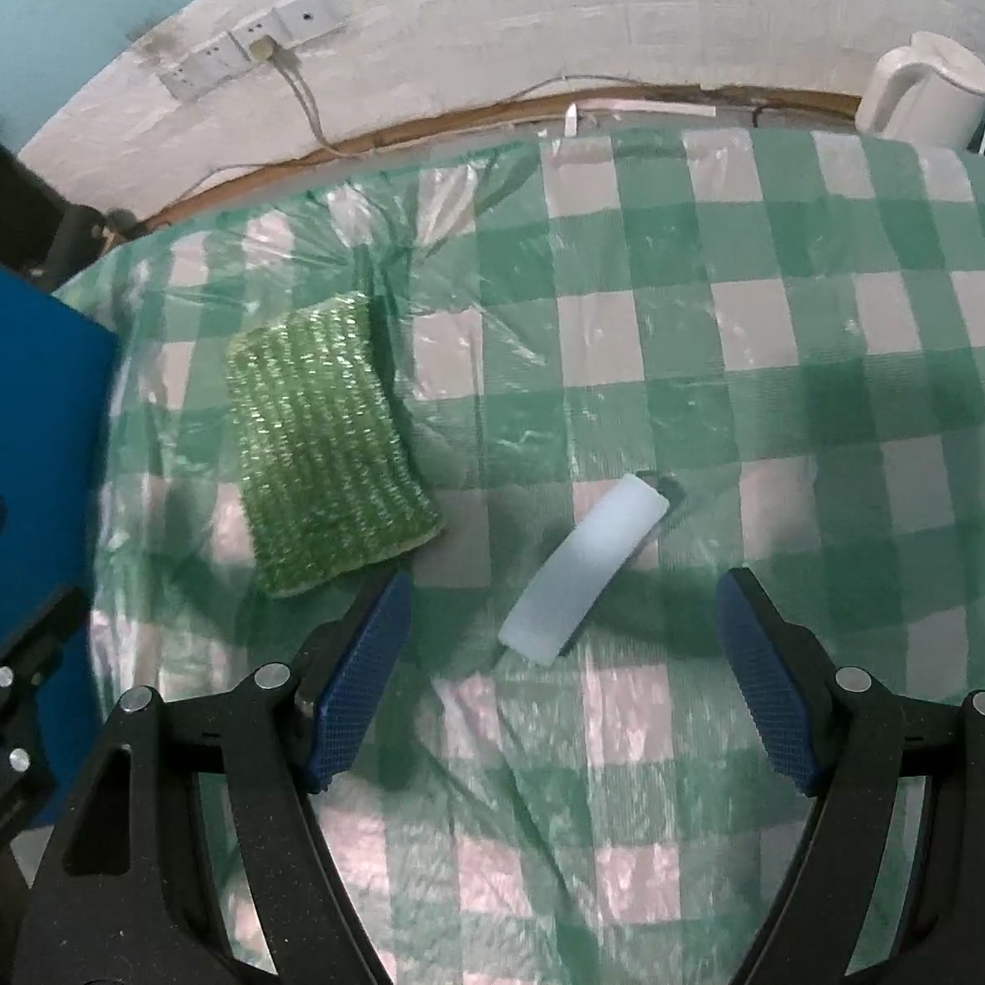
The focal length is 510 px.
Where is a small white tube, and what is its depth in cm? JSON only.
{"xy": [576, 572], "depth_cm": 16.4}
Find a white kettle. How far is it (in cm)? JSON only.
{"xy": [930, 90], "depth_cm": 36.1}
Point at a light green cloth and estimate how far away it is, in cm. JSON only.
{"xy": [333, 497], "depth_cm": 16.9}
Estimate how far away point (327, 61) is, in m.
0.534
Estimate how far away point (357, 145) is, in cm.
71.1
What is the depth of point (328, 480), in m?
0.170
